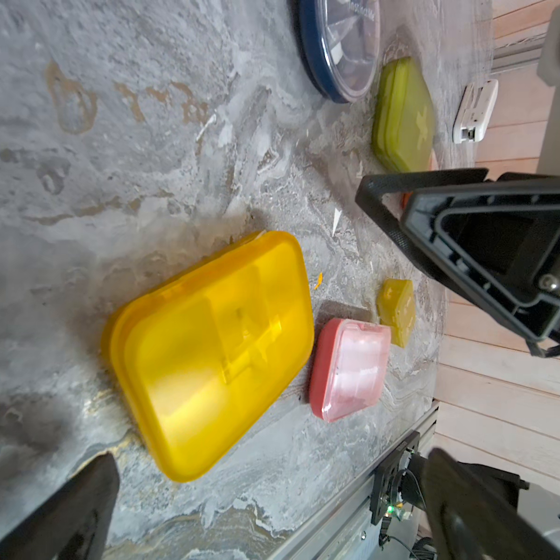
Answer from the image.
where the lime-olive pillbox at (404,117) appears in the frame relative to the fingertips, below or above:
above
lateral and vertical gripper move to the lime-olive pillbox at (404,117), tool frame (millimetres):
right 104 / up 88
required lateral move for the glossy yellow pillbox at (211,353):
left
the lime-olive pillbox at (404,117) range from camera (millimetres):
241
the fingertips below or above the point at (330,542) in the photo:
above
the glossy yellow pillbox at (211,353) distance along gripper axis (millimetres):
32
